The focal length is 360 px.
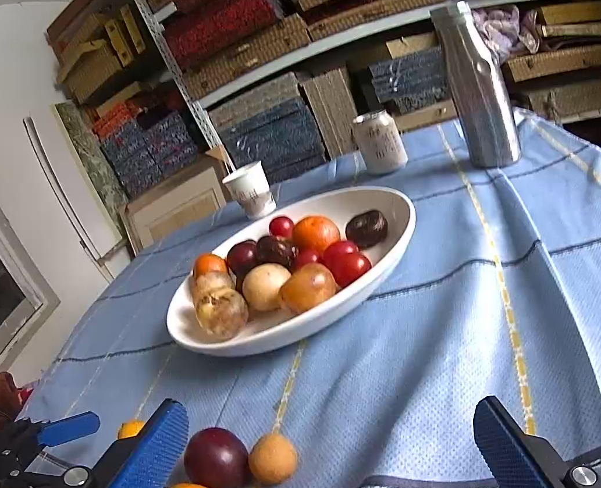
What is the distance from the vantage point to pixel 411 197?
0.409 m

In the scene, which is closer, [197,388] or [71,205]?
[197,388]

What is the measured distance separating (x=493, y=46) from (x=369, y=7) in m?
0.456

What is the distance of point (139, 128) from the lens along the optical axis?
1.575 m

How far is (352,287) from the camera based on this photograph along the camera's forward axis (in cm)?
22.9

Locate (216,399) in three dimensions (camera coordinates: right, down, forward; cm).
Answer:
(-6.6, 11.5, 24.9)

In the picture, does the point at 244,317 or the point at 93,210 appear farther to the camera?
the point at 93,210

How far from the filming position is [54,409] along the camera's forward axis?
1.165ft

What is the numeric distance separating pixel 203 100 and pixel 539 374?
1.521m

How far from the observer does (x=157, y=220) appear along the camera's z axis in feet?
5.156

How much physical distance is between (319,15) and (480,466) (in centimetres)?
143.9

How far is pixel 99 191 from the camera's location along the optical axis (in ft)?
5.244

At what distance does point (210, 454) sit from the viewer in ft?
0.543

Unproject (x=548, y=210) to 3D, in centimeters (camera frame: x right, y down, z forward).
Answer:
(22.1, -3.9, 26.8)

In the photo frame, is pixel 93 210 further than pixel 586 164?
Yes

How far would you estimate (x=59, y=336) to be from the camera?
1.219 meters

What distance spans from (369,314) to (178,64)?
1397 millimetres
